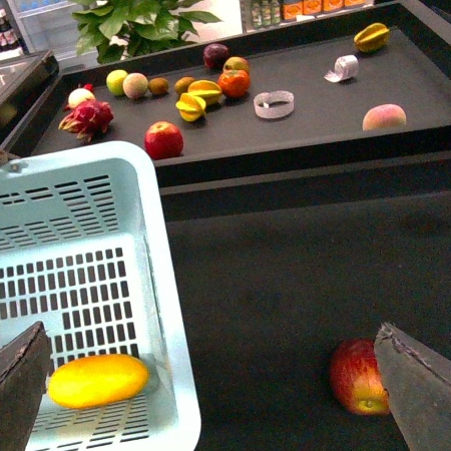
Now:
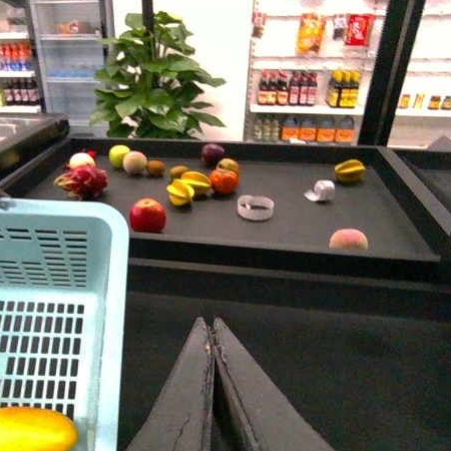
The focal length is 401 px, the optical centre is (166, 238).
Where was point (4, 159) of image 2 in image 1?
[1, 115]
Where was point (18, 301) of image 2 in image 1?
[55, 257]
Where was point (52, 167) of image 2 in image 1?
[52, 112]
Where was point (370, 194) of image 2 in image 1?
[398, 59]
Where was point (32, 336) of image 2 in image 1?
[79, 288]
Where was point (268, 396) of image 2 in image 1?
on the gripper
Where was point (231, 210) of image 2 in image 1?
[248, 114]
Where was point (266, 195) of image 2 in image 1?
[282, 88]
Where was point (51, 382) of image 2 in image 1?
[109, 327]
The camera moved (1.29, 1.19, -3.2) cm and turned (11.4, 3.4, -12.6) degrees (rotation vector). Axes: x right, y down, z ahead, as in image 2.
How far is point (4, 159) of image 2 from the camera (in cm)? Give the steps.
Match in image 1: (1, 115)
Lens distortion: small
Corrected for the turn = (1, 115) rotated by (-11.4, -3.4, 12.6) degrees = (3, 162)
Shift in y = 162 - 159 = 3 px, too small to triangulate
Estimated depth ≈ 121.8 cm
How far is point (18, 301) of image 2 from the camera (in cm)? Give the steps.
Match in image 1: (55, 257)
Lens distortion: small
Corrected for the turn = (55, 257) rotated by (-11.4, -3.4, 12.6) degrees = (16, 310)
Shift in y = 310 - 301 = 9 px, too small to triangulate
Estimated depth ≈ 56.1 cm
